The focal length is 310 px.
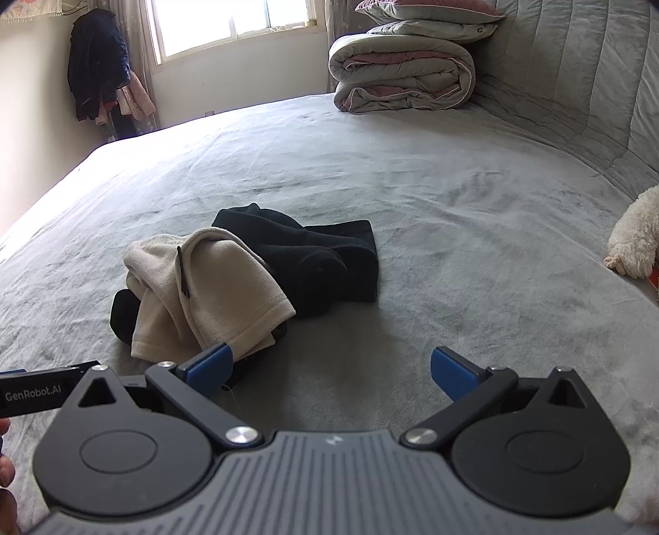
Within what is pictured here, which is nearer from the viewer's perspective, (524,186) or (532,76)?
(524,186)

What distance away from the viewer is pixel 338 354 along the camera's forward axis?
0.805 feet

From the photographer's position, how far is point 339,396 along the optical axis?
216mm

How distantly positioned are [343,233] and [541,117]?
2.365 feet

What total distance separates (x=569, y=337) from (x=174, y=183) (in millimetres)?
771

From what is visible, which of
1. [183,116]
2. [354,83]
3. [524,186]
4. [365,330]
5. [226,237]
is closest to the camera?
[226,237]

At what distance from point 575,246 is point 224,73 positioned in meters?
2.673

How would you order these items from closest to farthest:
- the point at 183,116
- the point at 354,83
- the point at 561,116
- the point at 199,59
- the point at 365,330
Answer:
the point at 365,330 → the point at 561,116 → the point at 354,83 → the point at 199,59 → the point at 183,116

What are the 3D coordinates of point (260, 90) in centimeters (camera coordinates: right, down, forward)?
(-58.9, -151.6, 217.5)

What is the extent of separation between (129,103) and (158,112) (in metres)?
0.339

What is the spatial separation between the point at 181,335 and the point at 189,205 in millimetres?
388

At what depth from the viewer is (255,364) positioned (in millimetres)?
244

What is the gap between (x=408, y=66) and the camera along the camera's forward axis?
2.719 feet

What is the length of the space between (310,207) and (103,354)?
34.6cm

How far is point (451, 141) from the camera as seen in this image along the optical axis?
61.7cm

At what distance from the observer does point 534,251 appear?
31.7cm

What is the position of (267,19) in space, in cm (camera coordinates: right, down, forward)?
(-54.4, -213.6, 187.3)

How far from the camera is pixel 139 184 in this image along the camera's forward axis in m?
0.685

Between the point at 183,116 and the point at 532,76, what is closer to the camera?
the point at 532,76

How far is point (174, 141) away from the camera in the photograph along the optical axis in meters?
1.012

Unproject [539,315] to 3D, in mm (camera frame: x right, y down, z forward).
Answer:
(202, 42, 246)

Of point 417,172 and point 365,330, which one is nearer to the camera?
point 365,330

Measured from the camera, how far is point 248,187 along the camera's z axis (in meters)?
0.540
